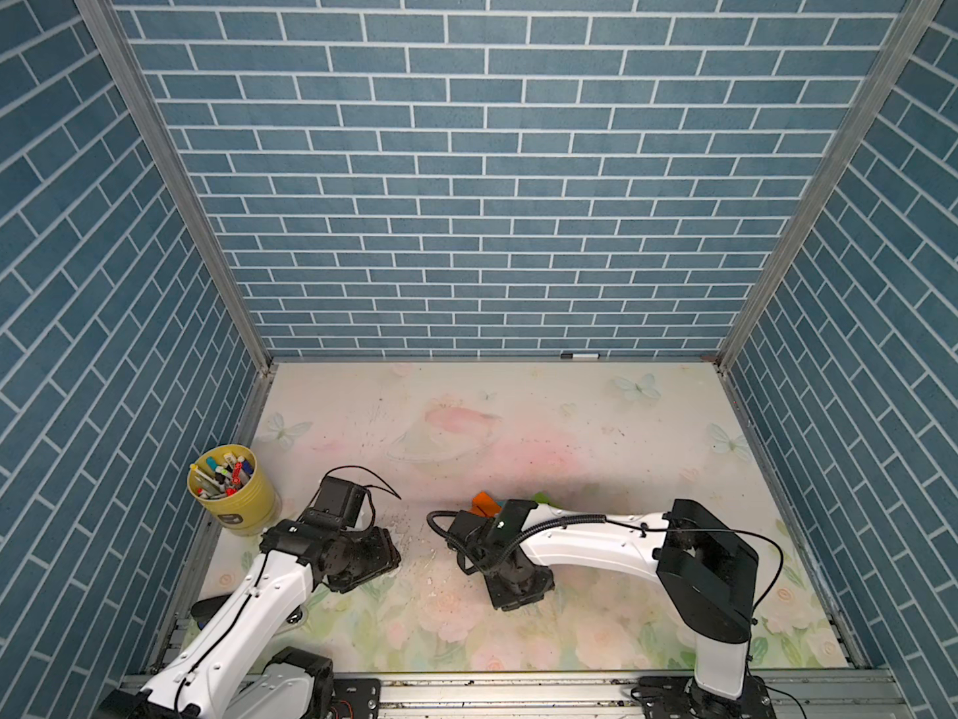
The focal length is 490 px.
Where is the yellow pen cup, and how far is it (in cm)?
(228, 482), 90.0 cm
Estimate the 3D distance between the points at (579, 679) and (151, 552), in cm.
75.9
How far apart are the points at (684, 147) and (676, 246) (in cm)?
20.4
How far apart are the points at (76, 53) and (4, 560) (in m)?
0.70
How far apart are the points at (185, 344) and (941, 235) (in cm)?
126.9
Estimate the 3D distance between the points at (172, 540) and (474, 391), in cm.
68.6
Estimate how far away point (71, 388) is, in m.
0.68
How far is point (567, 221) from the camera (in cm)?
98.3
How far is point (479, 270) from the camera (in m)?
1.07
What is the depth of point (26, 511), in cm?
60.6
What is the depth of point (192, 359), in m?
0.97
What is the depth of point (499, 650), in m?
0.81
